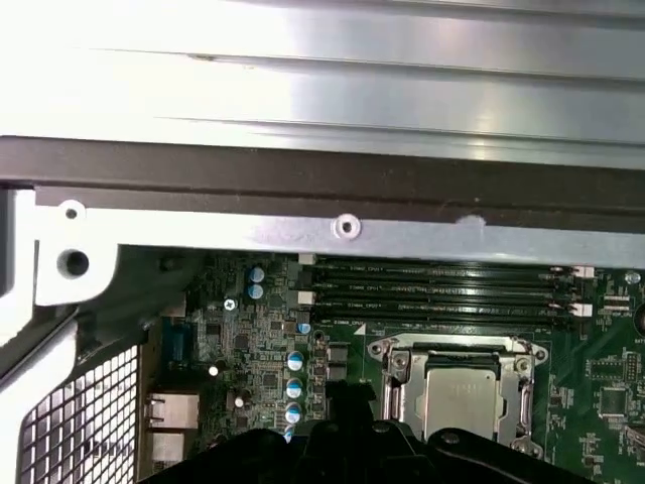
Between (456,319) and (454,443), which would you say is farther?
(456,319)

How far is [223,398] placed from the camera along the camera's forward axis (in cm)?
22.0

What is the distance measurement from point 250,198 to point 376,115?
193mm

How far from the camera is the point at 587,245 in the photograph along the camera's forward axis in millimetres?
74

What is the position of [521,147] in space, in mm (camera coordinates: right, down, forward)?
(124, -62, 247)

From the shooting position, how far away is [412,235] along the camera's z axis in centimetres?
7.3

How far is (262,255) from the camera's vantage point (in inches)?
8.67

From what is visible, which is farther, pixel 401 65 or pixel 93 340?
pixel 401 65

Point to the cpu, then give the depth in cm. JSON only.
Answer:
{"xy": [463, 396], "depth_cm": 21.6}

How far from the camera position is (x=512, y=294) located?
223 mm

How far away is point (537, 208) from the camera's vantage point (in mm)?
73

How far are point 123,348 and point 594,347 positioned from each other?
24.8 centimetres

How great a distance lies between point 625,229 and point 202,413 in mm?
193

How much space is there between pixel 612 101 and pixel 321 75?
18.3cm

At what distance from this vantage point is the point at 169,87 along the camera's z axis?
0.239 metres

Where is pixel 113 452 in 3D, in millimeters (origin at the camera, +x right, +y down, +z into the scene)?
(-86, 84, 163)

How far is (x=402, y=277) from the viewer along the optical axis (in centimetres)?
22.0

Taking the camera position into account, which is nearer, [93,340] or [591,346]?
[93,340]
